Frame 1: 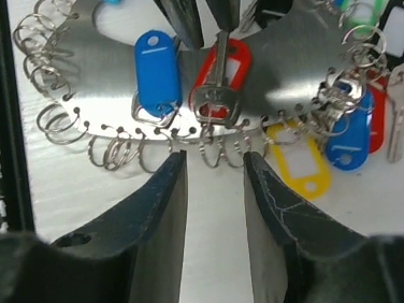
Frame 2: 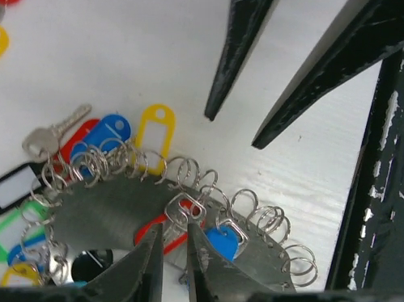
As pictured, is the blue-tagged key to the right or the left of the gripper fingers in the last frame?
left
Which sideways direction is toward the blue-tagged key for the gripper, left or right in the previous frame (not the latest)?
right
